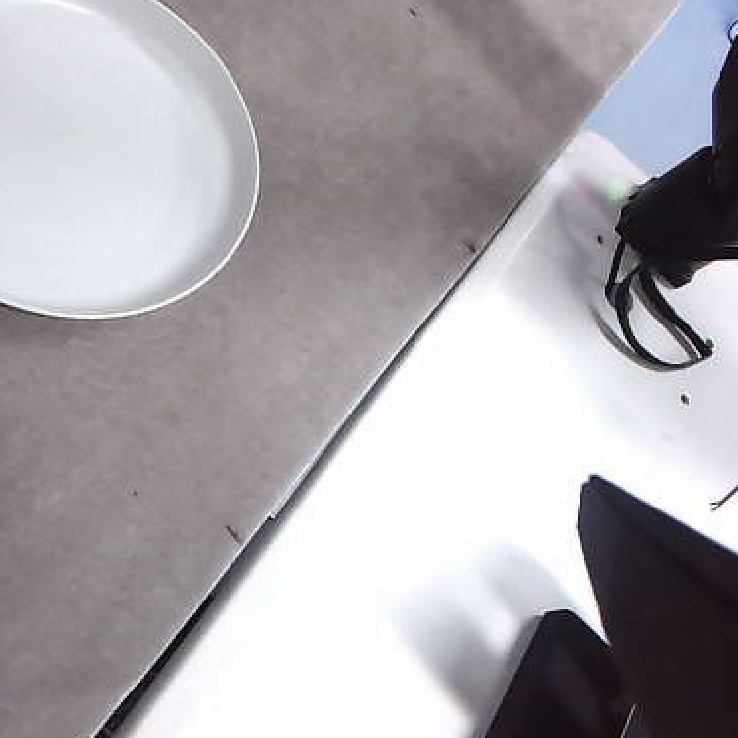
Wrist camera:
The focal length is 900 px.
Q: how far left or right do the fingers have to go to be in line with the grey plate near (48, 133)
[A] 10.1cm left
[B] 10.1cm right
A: A
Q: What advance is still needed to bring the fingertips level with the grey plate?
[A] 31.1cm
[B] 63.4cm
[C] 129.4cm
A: A
